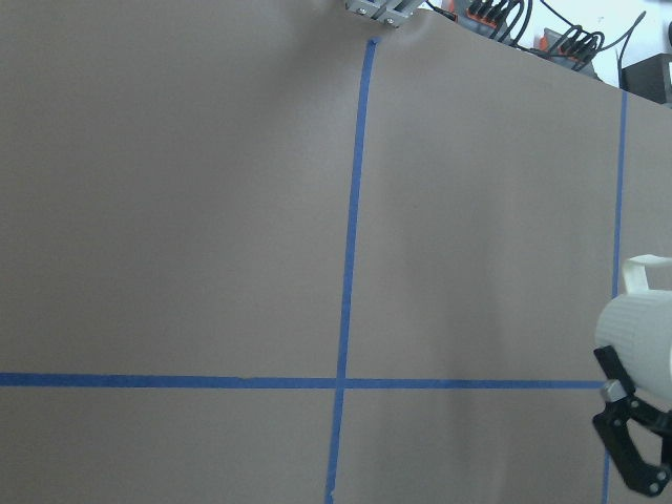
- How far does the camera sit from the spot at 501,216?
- 57.2 cm.
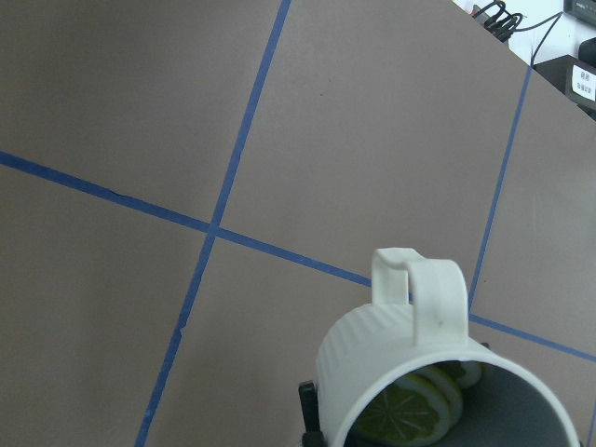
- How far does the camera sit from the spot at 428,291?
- 17.0 cm.
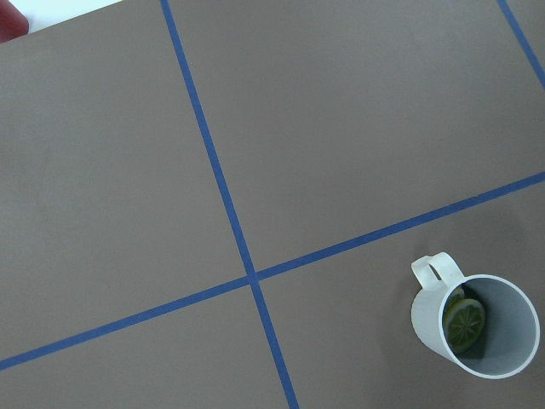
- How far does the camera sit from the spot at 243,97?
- 48.7 cm.
